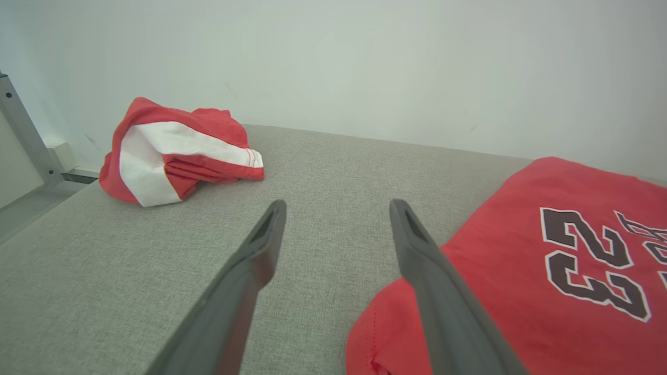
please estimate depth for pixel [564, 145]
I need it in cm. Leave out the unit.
58.8

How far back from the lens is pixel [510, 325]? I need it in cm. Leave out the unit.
15.9

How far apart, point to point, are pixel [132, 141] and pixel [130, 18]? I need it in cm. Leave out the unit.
53.7

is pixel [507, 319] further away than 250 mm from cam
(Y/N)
N.

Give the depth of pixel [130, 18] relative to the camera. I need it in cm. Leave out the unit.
56.2

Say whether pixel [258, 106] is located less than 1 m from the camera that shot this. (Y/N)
Y.

